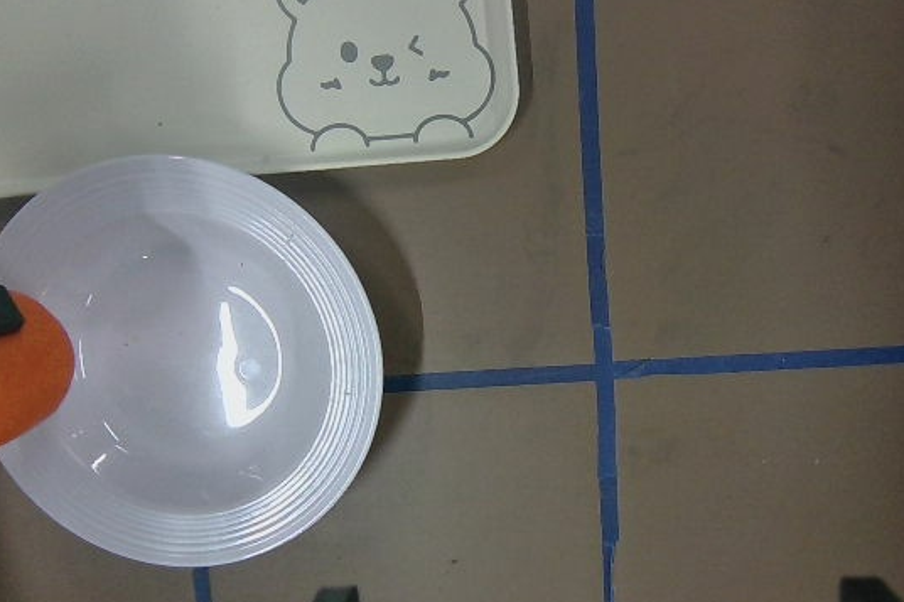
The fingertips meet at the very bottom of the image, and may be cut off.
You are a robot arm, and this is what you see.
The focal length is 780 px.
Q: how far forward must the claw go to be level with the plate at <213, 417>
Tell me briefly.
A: 284 millimeters ahead.
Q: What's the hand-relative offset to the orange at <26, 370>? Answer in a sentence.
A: Shift 246 millimeters to the left, 11 millimeters up and 199 millimeters forward.
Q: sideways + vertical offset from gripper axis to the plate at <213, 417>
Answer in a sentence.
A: The sideways and vertical offset from the gripper's axis to the plate at <213, 417> is 197 millimeters to the left and 31 millimeters down.
